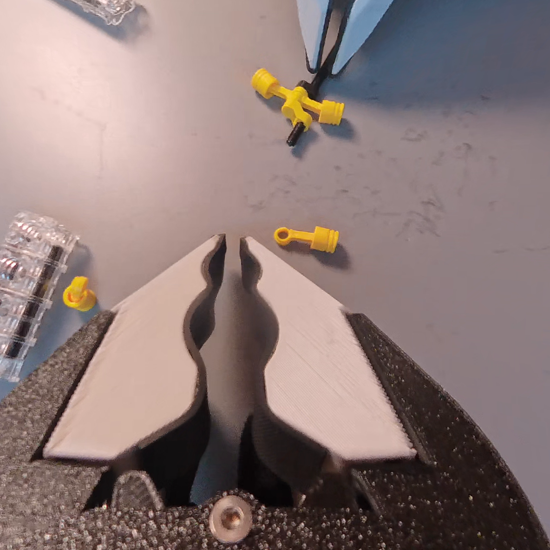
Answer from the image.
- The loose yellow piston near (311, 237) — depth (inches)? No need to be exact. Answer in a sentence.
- From the lens, the loose yellow piston near (311, 237) is about 6 in away.
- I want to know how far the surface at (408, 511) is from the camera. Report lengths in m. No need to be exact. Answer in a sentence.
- The camera sees the surface at (408, 511) at a depth of 0.06 m.
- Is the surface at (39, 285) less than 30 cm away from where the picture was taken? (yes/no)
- yes
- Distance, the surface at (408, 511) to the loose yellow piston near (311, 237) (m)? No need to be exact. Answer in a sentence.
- As the crow flies, the surface at (408, 511) to the loose yellow piston near (311, 237) is 0.11 m.
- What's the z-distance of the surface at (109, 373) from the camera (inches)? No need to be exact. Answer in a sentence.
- Looking through the camera, the surface at (109, 373) is about 3 in away.
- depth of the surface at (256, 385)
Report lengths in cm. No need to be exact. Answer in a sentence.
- Along the camera's viewing axis, the surface at (256, 385) is 15 cm out.
